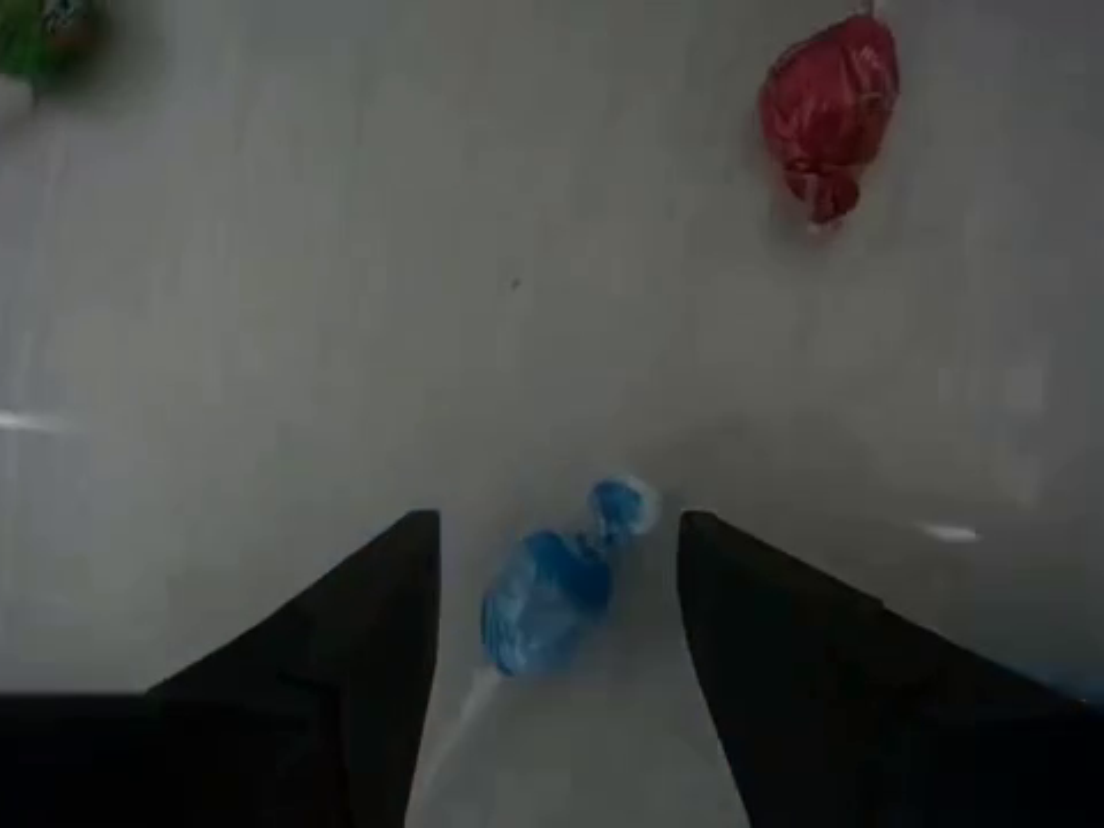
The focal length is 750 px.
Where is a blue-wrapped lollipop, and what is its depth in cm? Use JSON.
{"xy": [546, 592], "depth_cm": 13.1}
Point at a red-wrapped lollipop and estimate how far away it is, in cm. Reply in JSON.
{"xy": [826, 113], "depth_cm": 12.2}
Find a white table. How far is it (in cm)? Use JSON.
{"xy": [336, 346], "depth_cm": 16.2}
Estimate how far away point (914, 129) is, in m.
0.131
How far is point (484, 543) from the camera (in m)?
0.149
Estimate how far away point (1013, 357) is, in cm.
12.4
